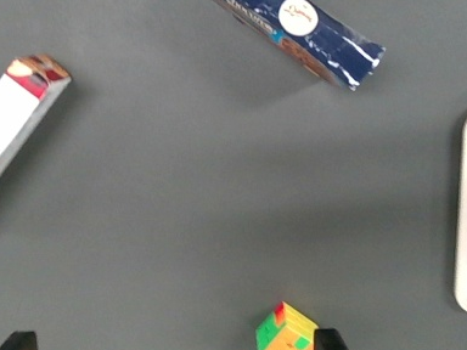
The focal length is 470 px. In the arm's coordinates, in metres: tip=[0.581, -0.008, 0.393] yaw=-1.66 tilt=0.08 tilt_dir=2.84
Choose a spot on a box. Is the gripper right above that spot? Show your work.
Box: pixel (34, 82)
Going straight down, the gripper lands at: (199, 143)
Error right in the picture ~ -0.149 m
Error up in the picture ~ 0.073 m
Picture right, in the arm's axes = (cos(yaw), sin(yaw)) = (cos(-1.66), sin(-1.66)) = (-0.089, -0.996)
Picture up, in the arm's axes = (-sin(yaw), cos(yaw)) = (0.996, -0.089)
Move = error right * picture right + error up * picture up = -0.149 * (-0.089, -0.996) + 0.073 * (0.996, -0.089) = (0.086, 0.142) m
Goal = tip + move = (0.581, -0.008) + (0.086, 0.142) = (0.667, 0.134) m
Distance to move = sqrt(0.086**2 + 0.142**2) = 0.166 m
Lined up (within 0.02 m)? 0.166 >= 0.02, so no
